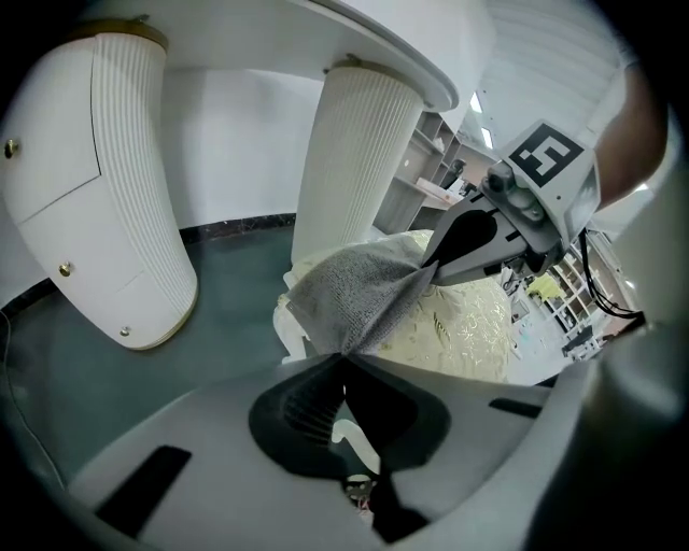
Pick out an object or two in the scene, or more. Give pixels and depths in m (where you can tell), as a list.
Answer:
- white rounded tabletop (399,44)
- grey cloth (356,291): 0.132 m

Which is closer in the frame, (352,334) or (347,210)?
(352,334)

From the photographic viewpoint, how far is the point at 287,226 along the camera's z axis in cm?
93.8

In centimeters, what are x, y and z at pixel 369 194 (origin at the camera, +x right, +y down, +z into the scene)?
(7.8, -24.4, 45.6)

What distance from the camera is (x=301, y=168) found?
0.742 meters

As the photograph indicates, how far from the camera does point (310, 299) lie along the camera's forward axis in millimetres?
133

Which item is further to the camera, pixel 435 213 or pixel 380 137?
pixel 435 213

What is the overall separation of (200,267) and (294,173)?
0.631 meters

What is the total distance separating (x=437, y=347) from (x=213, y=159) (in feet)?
2.878

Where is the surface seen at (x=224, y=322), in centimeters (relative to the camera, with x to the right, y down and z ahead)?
(-40.3, 16.0, 46.9)

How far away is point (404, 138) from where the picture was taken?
1.163ft

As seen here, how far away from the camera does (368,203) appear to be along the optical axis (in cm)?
48.6

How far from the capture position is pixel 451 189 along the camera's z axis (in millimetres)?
2817

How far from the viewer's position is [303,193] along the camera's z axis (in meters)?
0.476

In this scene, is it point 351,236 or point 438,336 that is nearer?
point 438,336

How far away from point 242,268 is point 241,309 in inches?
8.05

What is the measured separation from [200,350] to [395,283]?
1.926ft

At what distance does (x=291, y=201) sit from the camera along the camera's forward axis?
0.846 metres
